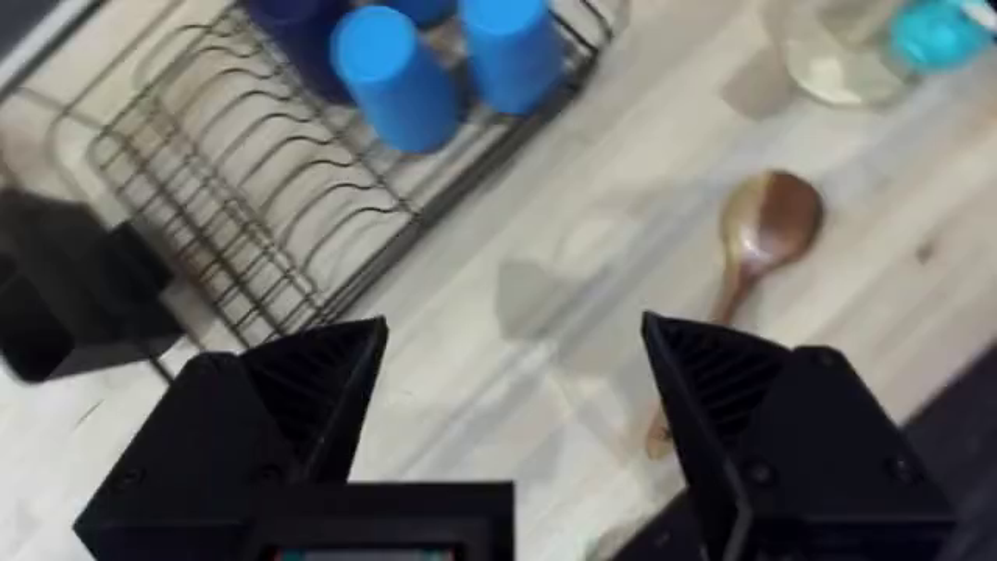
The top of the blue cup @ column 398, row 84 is 125 millimetres above the counter.
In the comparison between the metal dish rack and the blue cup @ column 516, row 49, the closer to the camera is the blue cup.
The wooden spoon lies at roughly 424 millimetres from the camera.
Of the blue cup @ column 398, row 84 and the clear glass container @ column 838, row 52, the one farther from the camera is the clear glass container.
